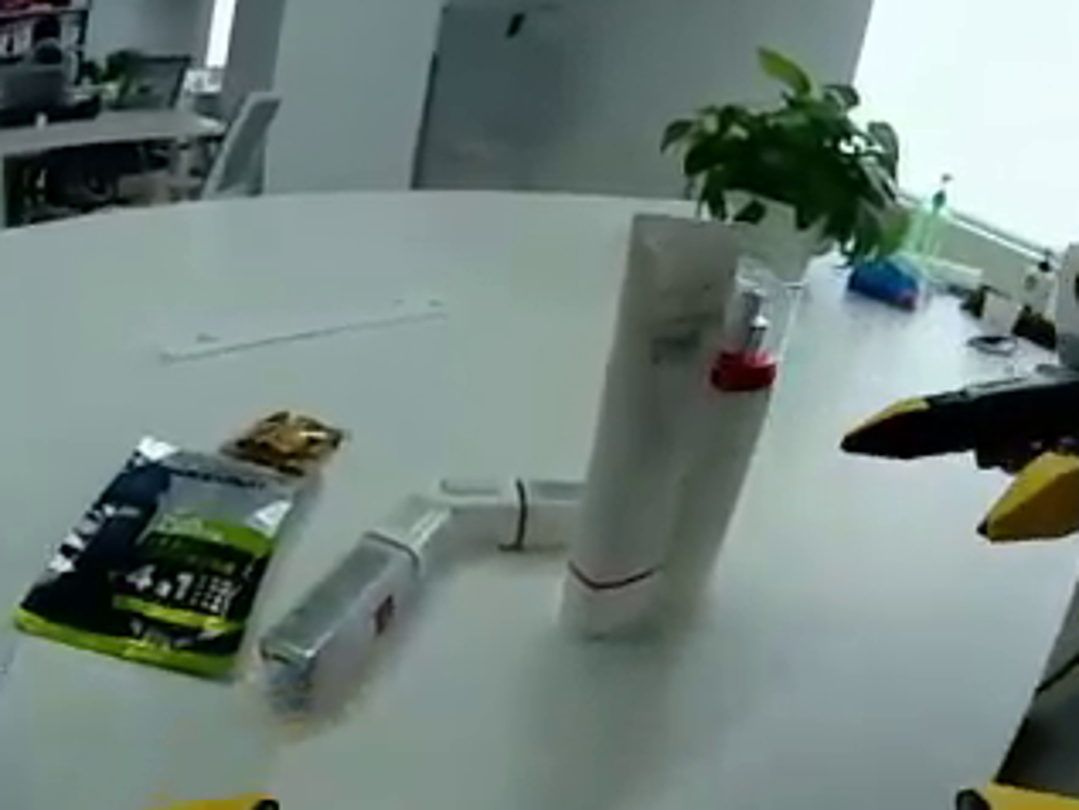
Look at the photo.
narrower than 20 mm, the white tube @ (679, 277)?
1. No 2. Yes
1.
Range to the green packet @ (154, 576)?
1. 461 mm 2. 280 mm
2.
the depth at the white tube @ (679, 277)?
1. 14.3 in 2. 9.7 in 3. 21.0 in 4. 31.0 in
2.
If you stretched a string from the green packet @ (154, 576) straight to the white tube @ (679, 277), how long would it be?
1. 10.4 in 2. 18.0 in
1.
